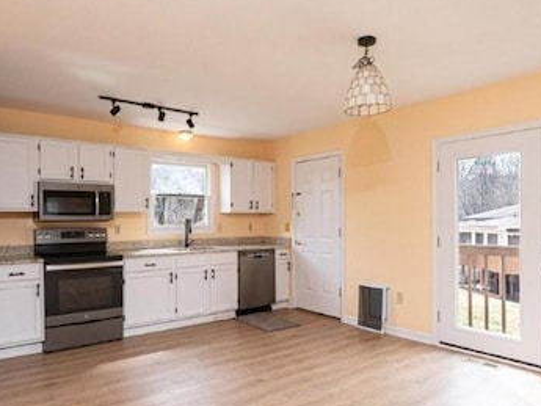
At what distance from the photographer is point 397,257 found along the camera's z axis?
15.1 feet

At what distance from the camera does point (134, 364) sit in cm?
355

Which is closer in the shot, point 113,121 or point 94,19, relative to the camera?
point 94,19

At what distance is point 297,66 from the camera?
3395mm

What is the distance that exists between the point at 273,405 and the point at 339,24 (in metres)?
2.59

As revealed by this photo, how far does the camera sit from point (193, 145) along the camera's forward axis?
5.81m

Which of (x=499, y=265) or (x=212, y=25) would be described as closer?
(x=212, y=25)

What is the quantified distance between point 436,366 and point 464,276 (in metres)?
0.95

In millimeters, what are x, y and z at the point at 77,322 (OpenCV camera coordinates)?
(-1991, 1231, 4037)

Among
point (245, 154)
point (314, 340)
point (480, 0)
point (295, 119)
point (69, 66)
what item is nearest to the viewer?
point (480, 0)

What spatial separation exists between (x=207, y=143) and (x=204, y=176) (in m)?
0.48

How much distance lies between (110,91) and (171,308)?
2491 mm

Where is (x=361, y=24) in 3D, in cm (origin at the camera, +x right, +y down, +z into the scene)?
(57, -113, 270)

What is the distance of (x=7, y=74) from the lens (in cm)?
338

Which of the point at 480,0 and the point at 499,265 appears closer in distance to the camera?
the point at 480,0

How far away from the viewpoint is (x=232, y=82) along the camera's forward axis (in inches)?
147

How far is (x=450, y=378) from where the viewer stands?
3335 mm

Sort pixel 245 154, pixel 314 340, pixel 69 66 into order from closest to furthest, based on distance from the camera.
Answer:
pixel 69 66 < pixel 314 340 < pixel 245 154

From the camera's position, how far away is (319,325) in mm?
4989

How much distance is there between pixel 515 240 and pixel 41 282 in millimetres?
4441

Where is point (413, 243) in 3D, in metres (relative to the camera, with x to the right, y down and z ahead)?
(1.51, 0.45, 4.45)

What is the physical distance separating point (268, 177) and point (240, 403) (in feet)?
12.7

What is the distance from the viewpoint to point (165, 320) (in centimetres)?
469
